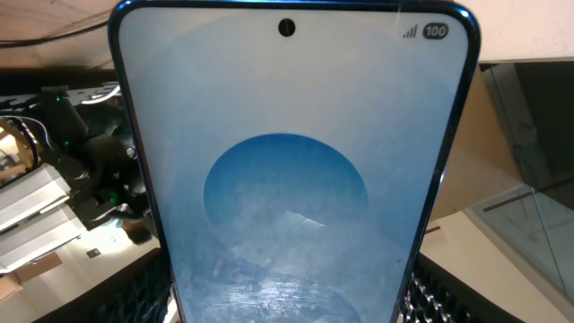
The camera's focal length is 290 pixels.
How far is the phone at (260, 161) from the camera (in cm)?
7.5
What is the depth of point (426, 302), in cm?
7.7
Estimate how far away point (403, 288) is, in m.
0.091
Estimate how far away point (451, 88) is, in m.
0.065
